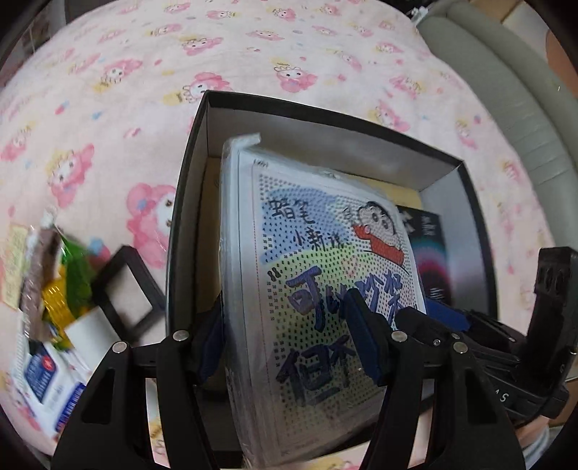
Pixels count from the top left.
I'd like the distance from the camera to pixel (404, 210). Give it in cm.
approx. 22.7cm
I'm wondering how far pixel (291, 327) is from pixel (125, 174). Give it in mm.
approx. 222mm
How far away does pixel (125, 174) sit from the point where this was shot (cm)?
approx. 18.3cm
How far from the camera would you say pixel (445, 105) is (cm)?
approx. 36.2cm
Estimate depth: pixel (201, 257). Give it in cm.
approx. 16.9cm
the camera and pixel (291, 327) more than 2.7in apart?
yes
